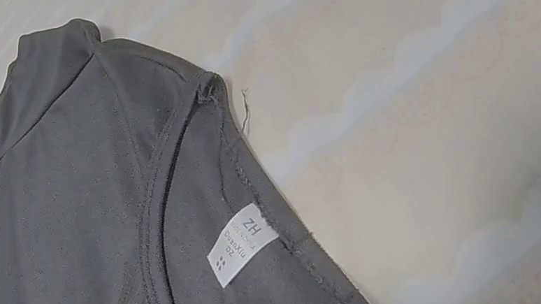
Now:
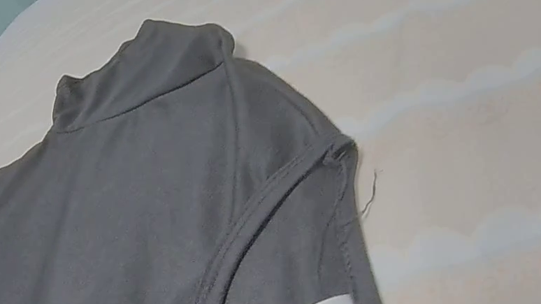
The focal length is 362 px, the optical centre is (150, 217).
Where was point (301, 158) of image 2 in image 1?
[180, 107]
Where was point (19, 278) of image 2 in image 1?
out of view
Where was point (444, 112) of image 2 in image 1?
[286, 15]
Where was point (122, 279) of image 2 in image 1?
[80, 270]
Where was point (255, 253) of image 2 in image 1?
[171, 201]
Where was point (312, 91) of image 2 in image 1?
[175, 45]
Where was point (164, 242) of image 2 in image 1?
[100, 224]
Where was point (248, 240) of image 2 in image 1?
[161, 193]
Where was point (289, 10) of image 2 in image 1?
out of view
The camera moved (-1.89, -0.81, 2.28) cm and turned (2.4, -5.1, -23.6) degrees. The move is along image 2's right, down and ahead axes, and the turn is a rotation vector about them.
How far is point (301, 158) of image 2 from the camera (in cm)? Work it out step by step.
Same point in image 1: (180, 107)
Lens distortion: too large to triangulate
Depth: about 15.8 cm
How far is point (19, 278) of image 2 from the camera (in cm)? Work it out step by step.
Same point in image 1: out of view, so can't triangulate
Depth: about 23.5 cm
